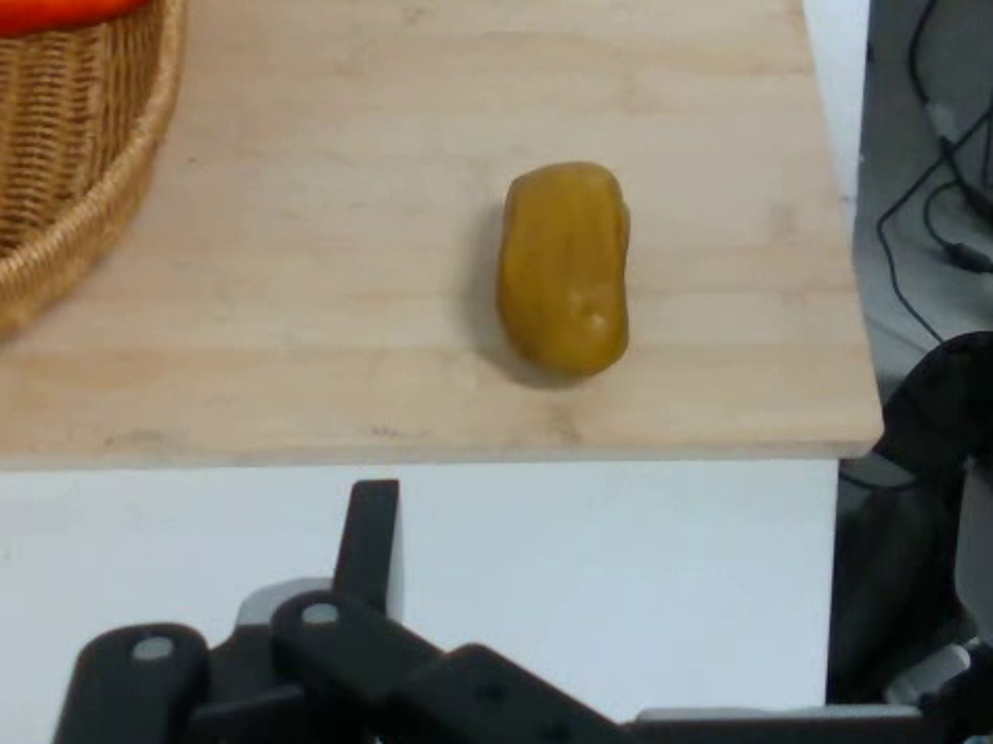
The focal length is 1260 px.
Determine the length of the potato. Answer in mm.
90 mm

how wide would u say the potato is
Answer in mm.
51 mm

Need to know the nearer one: the board or the potato.
the potato

